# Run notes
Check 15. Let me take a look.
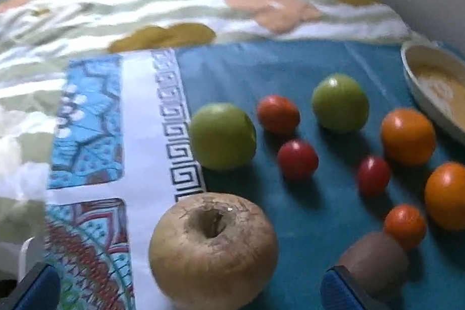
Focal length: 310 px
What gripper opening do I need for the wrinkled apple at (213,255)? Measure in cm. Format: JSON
{"result_cm": 7.0}

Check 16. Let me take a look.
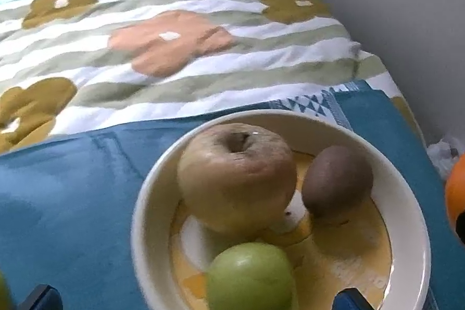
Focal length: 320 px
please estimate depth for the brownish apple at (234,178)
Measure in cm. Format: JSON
{"result_cm": 16.8}

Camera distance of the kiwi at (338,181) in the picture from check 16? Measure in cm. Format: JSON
{"result_cm": 19.7}

